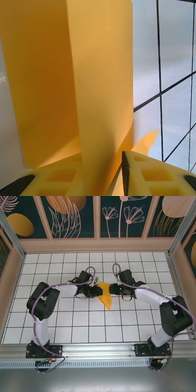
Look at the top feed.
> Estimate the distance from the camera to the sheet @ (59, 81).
9.8 centimeters.
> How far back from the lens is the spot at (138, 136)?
16.3 centimeters.
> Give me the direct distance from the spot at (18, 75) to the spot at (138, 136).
12.5 centimeters.
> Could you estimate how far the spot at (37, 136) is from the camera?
9.4 centimeters.
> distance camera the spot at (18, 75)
8.3 centimeters.
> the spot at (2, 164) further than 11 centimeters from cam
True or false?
False.
